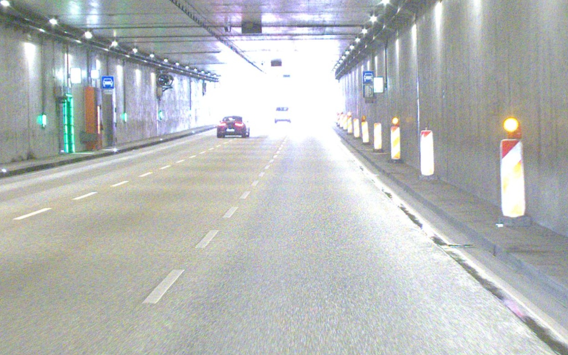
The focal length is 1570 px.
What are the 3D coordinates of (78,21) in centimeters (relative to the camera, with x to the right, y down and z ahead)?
(-776, -584, 5921)

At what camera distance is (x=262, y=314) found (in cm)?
1255

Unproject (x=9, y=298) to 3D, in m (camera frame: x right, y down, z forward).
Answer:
(-2.34, 1.02, 13.43)

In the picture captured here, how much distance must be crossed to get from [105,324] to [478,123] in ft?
64.4

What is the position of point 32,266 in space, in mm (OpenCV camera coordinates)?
(-2633, 921, 16499)

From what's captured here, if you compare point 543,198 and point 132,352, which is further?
point 543,198

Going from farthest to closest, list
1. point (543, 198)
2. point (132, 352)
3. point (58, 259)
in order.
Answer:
point (543, 198) > point (58, 259) > point (132, 352)

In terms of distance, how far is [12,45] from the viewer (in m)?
48.1

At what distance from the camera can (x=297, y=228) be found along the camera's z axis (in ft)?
73.4

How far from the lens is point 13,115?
48.0 meters

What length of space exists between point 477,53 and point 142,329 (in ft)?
66.6

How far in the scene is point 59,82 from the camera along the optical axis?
55968mm

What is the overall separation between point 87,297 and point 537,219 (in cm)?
891

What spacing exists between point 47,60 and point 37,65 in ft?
6.36

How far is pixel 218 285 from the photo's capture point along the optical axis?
14.6 meters

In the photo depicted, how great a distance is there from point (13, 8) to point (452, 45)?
15.8m

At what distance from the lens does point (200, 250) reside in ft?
61.7

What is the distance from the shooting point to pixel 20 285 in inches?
571

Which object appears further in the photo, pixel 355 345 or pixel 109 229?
pixel 109 229

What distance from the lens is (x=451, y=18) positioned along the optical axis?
36683mm

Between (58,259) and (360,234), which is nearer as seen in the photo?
(58,259)

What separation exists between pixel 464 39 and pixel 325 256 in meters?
16.6

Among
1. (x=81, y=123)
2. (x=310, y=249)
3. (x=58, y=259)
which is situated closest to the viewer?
(x=58, y=259)
